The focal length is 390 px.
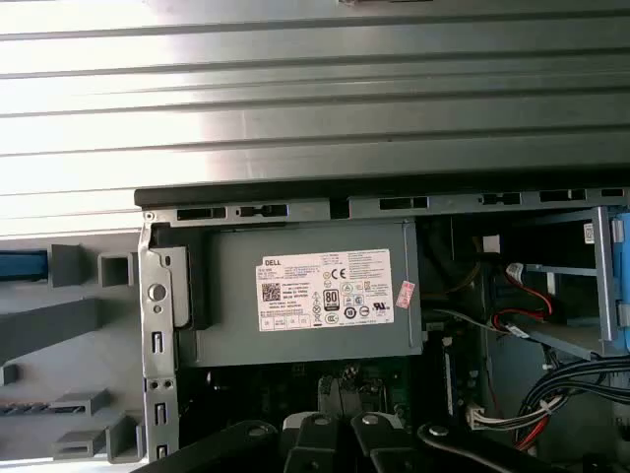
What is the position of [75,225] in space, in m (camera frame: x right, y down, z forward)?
(-0.234, -0.015, 0.376)

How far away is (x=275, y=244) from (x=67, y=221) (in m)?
0.268

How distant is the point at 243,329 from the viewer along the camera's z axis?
0.221 meters

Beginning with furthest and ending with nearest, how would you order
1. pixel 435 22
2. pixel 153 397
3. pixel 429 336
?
pixel 435 22 → pixel 429 336 → pixel 153 397

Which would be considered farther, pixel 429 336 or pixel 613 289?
pixel 429 336

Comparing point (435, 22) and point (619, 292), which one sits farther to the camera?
point (435, 22)

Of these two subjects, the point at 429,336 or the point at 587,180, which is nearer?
the point at 587,180

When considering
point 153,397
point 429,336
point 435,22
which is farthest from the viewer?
point 435,22

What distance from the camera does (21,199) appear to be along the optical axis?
0.376m

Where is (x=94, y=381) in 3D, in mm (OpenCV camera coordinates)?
(-209, 133, 365)

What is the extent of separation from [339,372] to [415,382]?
0.072 m

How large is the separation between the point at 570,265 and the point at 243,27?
1.165 feet

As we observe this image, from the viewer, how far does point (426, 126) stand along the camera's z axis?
384 mm

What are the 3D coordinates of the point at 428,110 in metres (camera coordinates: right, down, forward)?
(0.113, -0.129, 0.385)

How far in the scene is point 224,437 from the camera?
0.100 m

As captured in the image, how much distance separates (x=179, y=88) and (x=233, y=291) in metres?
0.255

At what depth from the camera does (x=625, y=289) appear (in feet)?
0.716

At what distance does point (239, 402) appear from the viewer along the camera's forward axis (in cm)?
35.6

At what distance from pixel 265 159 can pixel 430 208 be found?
0.209m

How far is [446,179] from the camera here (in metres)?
0.215

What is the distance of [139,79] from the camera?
380 millimetres

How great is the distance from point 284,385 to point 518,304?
21.5cm

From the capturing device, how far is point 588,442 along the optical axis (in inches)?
14.97
